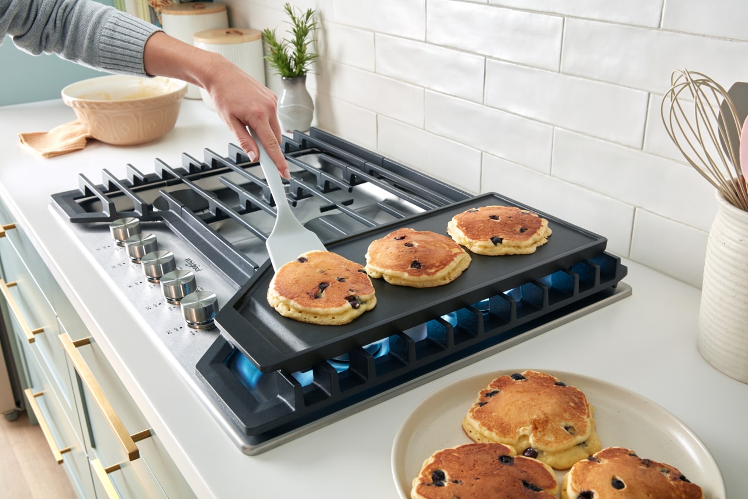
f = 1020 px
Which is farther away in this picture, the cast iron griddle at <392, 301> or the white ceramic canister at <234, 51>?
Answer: white ceramic canister
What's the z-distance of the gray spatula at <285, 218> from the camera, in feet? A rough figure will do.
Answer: 4
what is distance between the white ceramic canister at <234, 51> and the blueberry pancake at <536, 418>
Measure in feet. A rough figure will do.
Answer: 3
